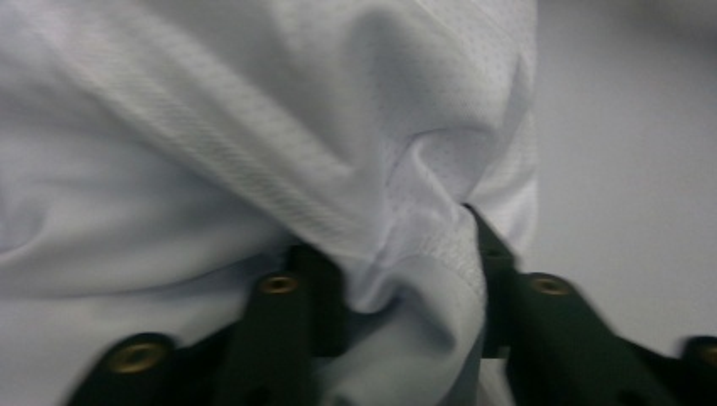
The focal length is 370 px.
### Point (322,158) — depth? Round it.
9 centimetres

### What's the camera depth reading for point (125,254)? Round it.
9 centimetres

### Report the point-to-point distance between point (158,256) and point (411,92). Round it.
7 centimetres

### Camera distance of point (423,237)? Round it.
8 centimetres

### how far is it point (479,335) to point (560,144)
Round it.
11 centimetres

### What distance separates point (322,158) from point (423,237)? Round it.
3 centimetres

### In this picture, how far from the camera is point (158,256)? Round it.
9 centimetres

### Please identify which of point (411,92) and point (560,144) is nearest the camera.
point (411,92)

